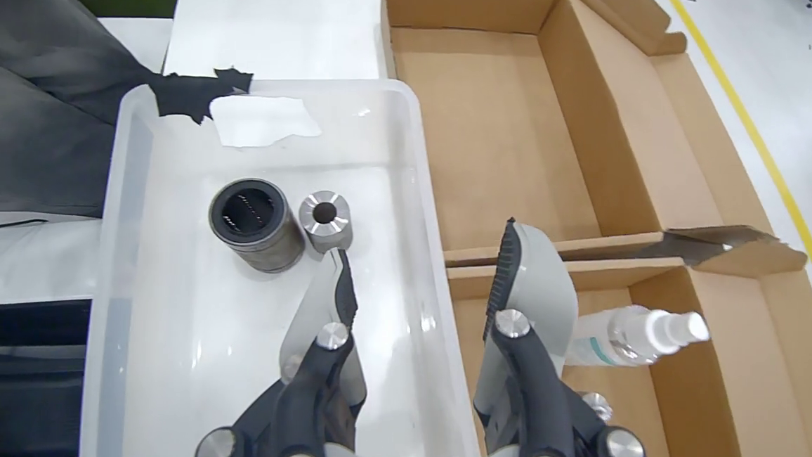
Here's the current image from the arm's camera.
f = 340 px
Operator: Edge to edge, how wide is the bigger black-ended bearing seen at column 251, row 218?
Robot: 49 mm
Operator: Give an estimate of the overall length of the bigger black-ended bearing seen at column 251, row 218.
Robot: 75 mm
